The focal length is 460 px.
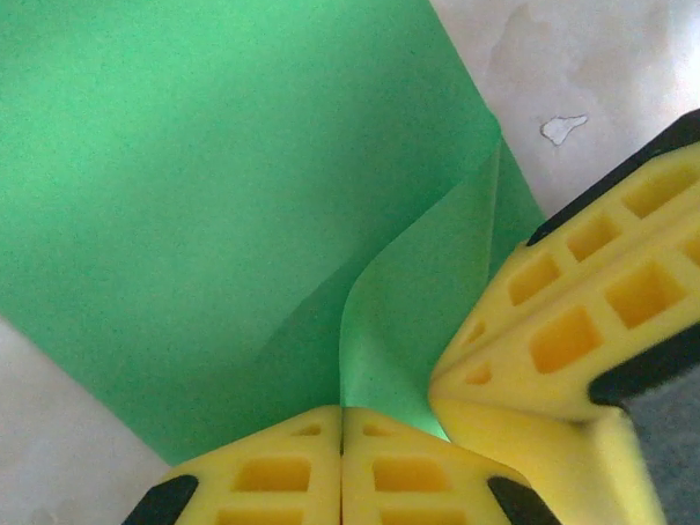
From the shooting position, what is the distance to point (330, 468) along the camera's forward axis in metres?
0.067

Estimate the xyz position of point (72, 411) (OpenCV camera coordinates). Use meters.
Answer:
(-0.046, 0.025, 0.073)

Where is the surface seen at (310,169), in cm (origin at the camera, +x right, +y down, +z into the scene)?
(-0.8, -1.8, 8.8)

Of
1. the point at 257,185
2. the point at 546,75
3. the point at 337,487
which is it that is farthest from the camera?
the point at 546,75

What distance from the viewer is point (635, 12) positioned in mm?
125

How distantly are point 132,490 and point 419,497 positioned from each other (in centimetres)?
5.1

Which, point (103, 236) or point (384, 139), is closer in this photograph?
point (103, 236)

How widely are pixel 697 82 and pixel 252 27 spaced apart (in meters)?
0.136

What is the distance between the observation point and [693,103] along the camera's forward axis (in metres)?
0.139

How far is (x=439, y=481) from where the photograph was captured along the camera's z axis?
0.070 meters

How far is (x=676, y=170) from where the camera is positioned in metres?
0.073

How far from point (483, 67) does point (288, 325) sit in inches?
2.85

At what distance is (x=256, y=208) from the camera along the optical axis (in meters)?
0.084

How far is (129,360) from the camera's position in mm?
76

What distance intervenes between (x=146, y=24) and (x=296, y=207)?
4.0 centimetres

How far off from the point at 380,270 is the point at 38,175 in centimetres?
6.2

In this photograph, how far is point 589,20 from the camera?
118 mm

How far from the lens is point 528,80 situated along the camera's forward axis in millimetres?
110

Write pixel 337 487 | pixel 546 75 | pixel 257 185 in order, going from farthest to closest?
pixel 546 75 > pixel 257 185 > pixel 337 487

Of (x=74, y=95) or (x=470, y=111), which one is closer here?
(x=74, y=95)

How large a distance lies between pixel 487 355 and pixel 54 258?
2.84 inches

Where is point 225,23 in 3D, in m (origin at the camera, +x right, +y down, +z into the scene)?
(-0.022, -0.042, 0.079)

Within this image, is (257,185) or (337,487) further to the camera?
(257,185)
